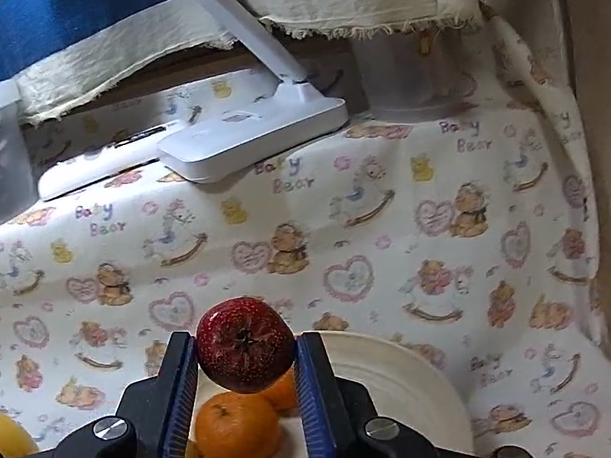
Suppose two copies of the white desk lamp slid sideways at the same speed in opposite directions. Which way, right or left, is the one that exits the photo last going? Right
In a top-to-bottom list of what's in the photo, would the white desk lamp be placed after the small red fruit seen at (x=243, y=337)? No
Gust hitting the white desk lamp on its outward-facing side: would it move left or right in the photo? Right
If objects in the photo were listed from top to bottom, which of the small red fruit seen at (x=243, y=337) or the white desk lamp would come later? The small red fruit
